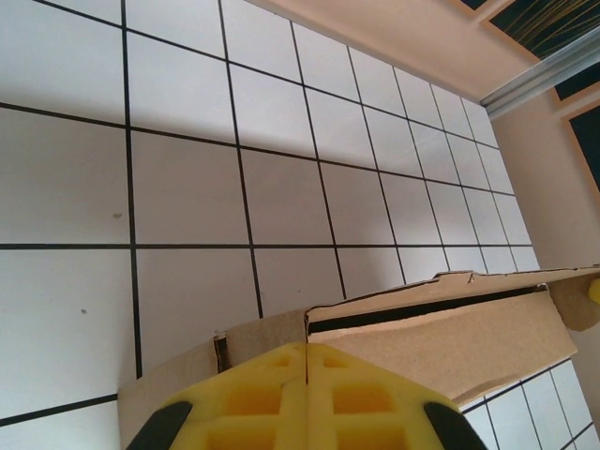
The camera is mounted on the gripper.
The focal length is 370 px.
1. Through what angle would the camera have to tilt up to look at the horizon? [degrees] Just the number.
49
